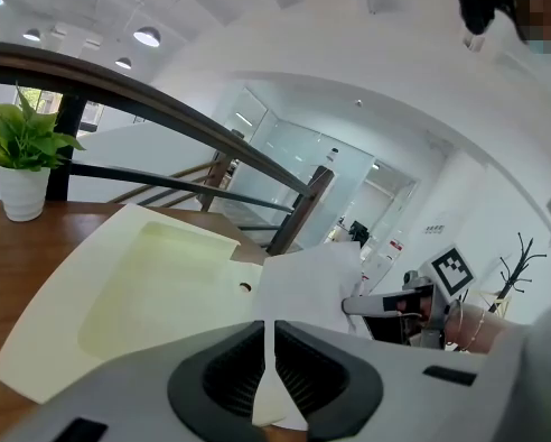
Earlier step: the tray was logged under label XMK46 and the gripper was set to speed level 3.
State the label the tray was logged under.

The tray was logged under label XMK46.

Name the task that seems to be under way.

Handling a soft white item beside a tray

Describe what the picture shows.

A wide-angle gripper view shows a cream tray and a white item on a brown wooden surface, with a potted plant, a railing and a second gripper bearing a black-and-white marker nearby.

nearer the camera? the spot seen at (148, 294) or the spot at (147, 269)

Of the spot seen at (148, 294) and the spot at (147, 269), nearest the camera position is the spot seen at (148, 294).

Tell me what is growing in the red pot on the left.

The pot is white, not red, and it holds a leafy green plant.

